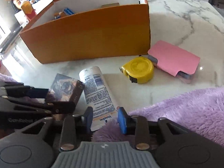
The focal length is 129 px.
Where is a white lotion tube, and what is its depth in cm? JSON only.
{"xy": [96, 91], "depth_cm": 21.6}
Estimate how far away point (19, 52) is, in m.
0.436
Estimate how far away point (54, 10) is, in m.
0.384
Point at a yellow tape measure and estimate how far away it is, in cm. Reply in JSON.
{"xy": [139, 70], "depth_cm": 22.3}
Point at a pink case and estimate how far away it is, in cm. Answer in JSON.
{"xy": [174, 59], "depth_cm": 21.8}
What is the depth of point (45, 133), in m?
0.066
